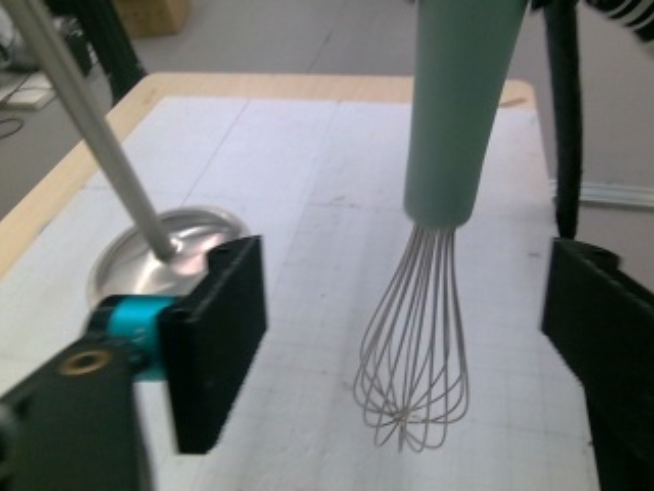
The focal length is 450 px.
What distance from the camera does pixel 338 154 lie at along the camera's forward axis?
1.664 feet

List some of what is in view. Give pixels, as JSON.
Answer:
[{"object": "whisk", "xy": [440, 205]}]

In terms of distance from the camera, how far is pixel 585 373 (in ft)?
0.274

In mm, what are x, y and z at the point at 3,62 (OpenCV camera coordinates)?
(-1427, -809, 2068)

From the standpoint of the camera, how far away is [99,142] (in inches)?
12.43

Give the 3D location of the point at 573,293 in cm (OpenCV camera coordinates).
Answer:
(5.1, 1.0, 8.8)

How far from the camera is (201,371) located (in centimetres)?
7.7

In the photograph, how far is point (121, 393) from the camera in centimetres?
6.0

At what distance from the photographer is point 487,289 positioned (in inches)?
14.25

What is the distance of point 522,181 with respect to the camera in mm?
444

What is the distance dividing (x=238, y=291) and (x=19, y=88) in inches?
95.75

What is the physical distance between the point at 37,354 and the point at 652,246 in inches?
52.26

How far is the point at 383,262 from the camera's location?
39.4 cm

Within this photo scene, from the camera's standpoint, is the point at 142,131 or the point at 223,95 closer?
the point at 142,131

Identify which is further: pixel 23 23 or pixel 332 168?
pixel 332 168

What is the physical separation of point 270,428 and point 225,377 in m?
0.247

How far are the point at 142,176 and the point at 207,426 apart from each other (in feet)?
1.613

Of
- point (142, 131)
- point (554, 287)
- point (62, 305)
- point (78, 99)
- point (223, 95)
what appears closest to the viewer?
point (554, 287)
